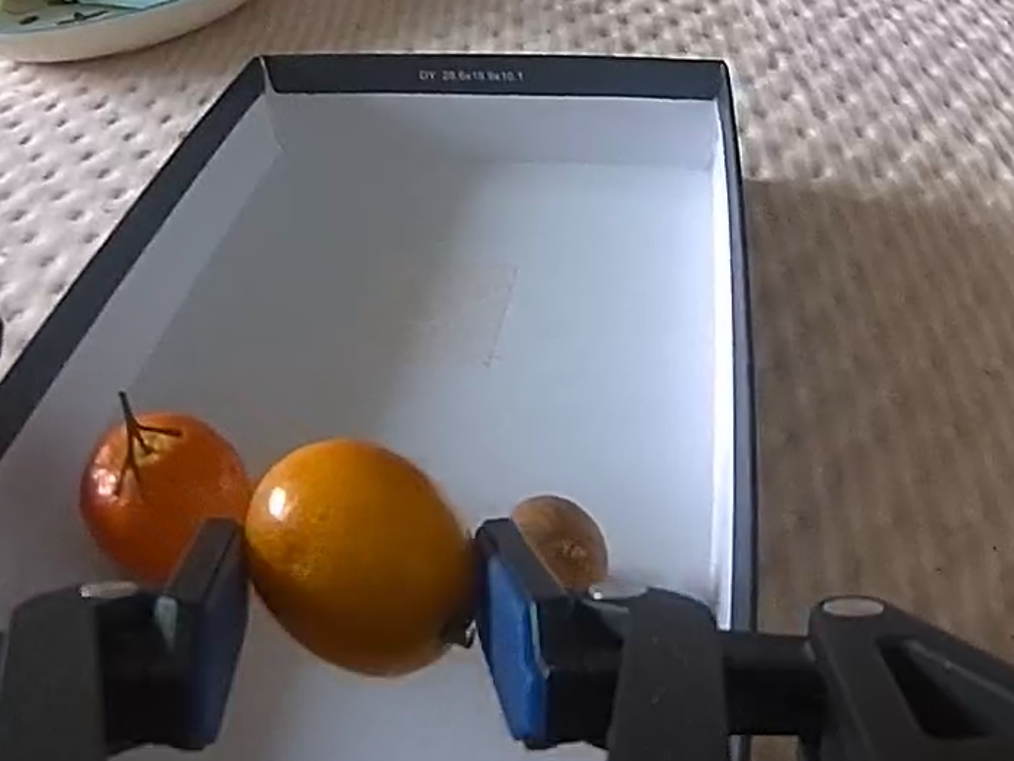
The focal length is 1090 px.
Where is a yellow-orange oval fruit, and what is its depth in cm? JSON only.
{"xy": [355, 552], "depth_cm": 12.9}
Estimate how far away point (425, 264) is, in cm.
33.7
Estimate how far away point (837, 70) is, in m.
0.427
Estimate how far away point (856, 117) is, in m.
0.393
